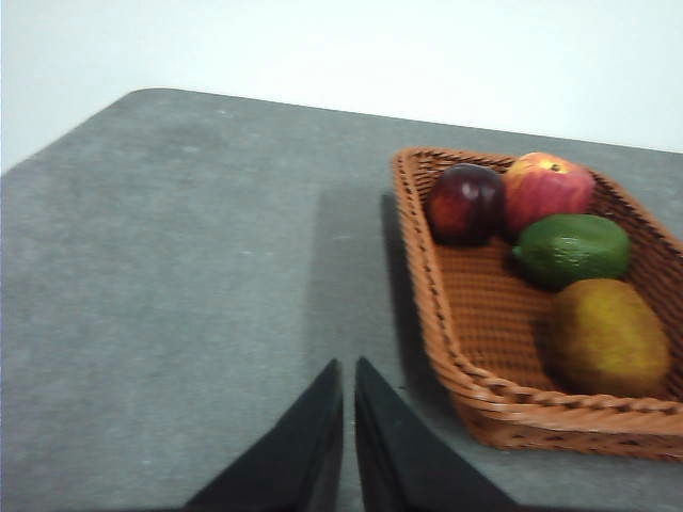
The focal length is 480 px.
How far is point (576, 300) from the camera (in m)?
0.269
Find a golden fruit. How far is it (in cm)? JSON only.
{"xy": [606, 337], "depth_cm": 24.9}
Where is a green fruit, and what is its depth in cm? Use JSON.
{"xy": [572, 246], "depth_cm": 33.3}
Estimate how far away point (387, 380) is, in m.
0.277
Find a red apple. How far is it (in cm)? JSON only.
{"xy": [546, 187], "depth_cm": 37.2}
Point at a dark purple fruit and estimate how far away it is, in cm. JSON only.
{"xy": [465, 202], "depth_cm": 36.9}
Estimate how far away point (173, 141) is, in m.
0.537
